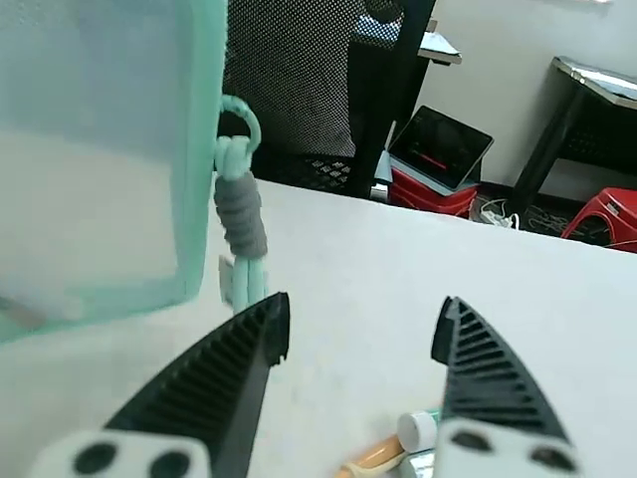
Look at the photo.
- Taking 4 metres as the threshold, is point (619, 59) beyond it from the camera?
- Nope
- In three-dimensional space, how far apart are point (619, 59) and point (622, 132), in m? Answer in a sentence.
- The real-world distance between point (619, 59) and point (622, 132) is approximately 0.36 metres.
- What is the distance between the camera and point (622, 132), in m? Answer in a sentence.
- Looking through the camera, point (622, 132) is about 2.02 metres away.
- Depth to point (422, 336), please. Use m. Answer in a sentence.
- Relative to the camera, point (422, 336) sits at a depth of 0.34 metres.
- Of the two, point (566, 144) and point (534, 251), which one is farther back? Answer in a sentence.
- Of point (566, 144) and point (534, 251), the one sitting further away is point (566, 144).
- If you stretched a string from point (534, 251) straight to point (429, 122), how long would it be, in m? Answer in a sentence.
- Point (534, 251) and point (429, 122) are 1.20 metres apart.
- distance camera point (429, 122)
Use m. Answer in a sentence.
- The camera depth at point (429, 122) is 1.59 metres.
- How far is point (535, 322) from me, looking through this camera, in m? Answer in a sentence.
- Seen from the camera, point (535, 322) lies at a depth of 0.38 metres.
